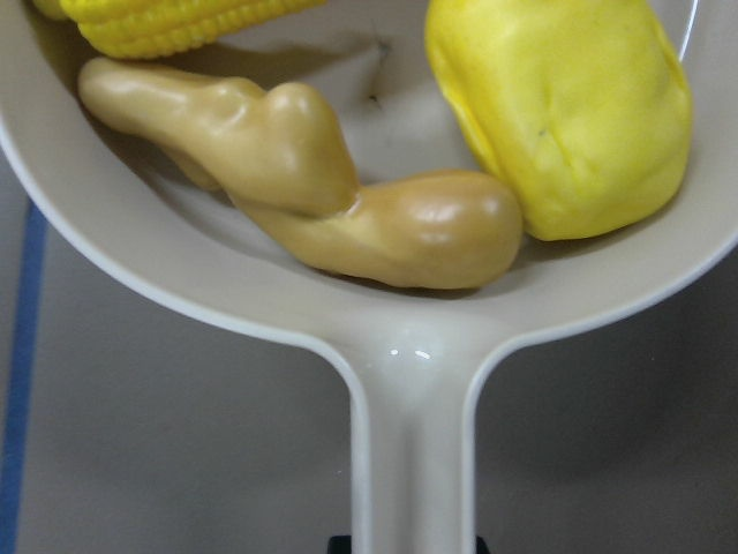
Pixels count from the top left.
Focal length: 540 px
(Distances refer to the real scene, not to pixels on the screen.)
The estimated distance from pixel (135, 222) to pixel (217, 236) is 1.0 in.
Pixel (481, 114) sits 5.9 in from the camera.
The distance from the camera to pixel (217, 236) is 6.2 in.
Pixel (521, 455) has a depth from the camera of 10.9 in.
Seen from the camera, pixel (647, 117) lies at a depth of 5.5 in.
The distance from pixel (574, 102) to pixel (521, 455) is 7.7 in.
